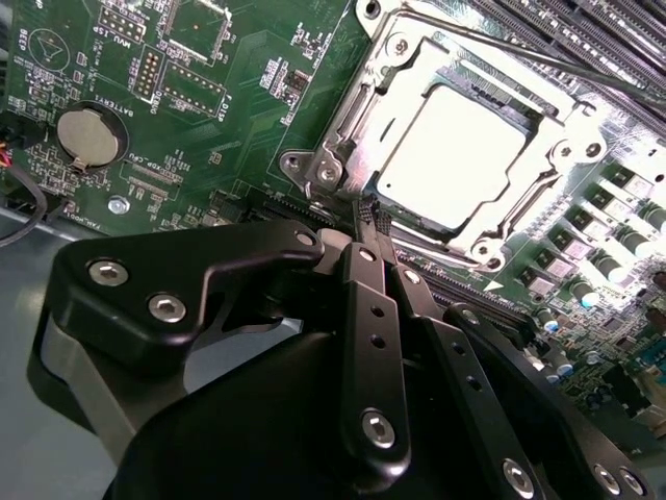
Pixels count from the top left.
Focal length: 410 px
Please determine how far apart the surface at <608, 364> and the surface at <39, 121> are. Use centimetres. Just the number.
27.3
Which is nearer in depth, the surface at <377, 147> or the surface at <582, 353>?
surface at <377, 147>
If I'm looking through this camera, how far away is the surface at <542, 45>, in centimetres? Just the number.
12.8
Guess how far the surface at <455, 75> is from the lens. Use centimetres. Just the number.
13.1
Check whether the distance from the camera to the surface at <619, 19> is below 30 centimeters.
yes
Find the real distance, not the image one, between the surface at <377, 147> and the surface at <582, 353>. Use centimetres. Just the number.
15.5
